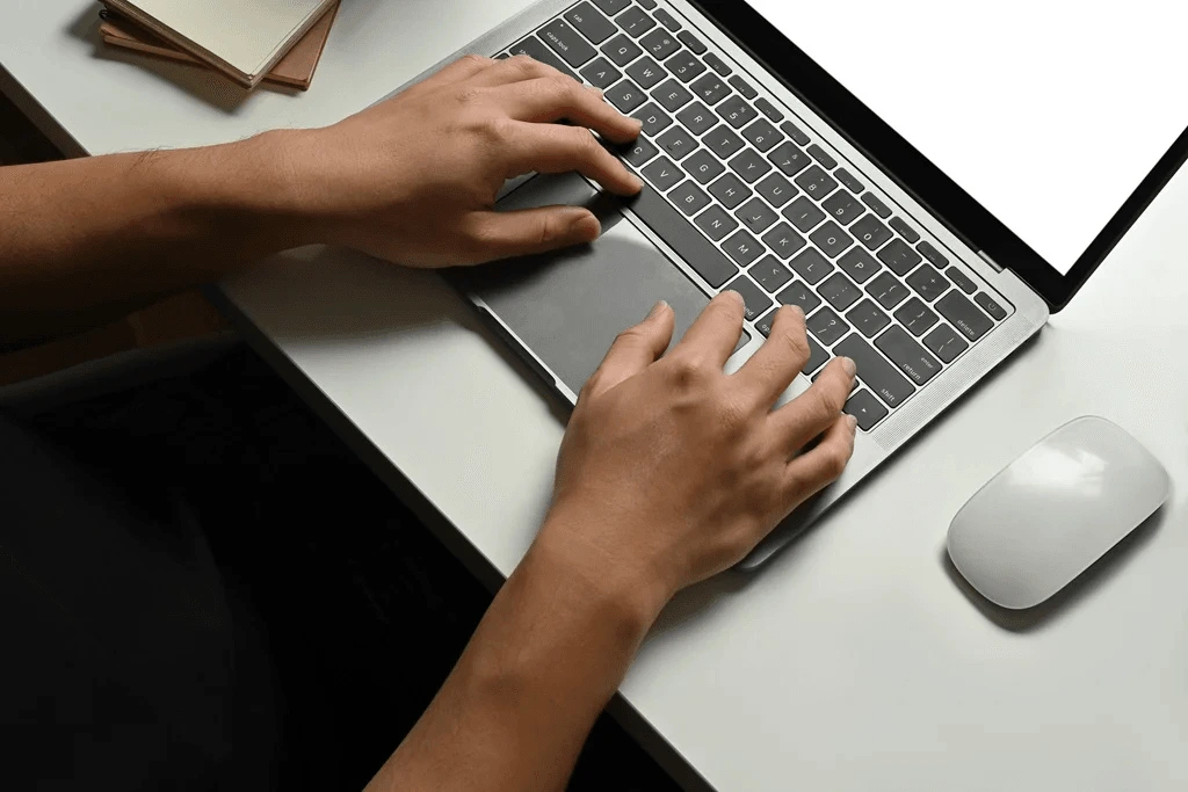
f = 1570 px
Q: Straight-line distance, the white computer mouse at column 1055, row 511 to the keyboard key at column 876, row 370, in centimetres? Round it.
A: 11
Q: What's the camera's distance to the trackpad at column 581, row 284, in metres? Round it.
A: 0.82
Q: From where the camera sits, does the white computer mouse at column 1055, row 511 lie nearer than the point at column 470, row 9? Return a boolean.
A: true
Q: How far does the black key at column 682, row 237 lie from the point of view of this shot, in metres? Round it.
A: 0.83
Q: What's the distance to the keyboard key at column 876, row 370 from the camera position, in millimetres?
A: 804
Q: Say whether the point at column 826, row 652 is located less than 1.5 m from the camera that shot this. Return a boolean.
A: true
